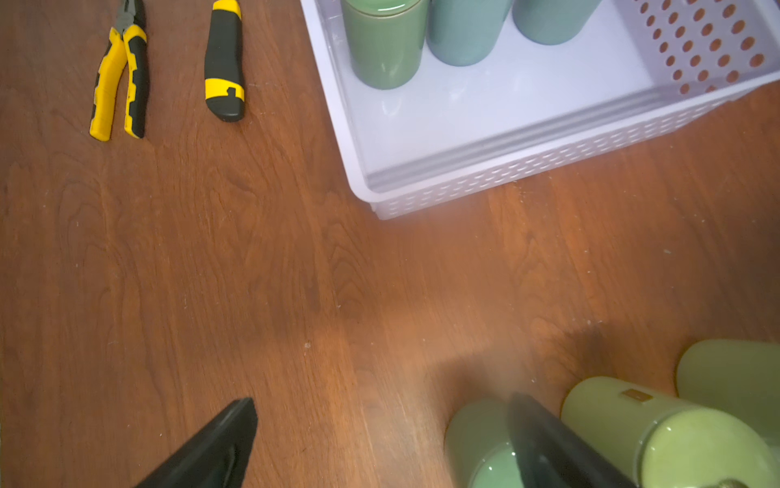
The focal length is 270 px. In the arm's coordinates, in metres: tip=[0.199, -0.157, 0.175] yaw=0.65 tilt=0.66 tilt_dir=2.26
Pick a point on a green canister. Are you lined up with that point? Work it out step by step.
Green canister: pixel (383, 24)
Where the gripper would land, going straight down: (391, 340)
Offset right in the image: about -0.003 m
Offset up in the image: about 0.244 m
Image right, in the arm's axes = (cos(yaw), sin(yaw)) = (cos(0.65), sin(0.65)) = (0.796, 0.605)
Image up, in the arm's axes = (-sin(yaw), cos(yaw)) = (-0.605, 0.796)
Move = offset right * image right + offset up * image up = -0.003 * (0.796, 0.605) + 0.244 * (-0.605, 0.796) = (-0.150, 0.192) m
Target = tip + move = (0.199, -0.157) + (-0.150, 0.192) = (0.049, 0.035) m
Distance to move = sqrt((-0.150)^2 + 0.192^2) = 0.244 m
Lined up (within 0.02 m)? 0.244 >= 0.02, so no
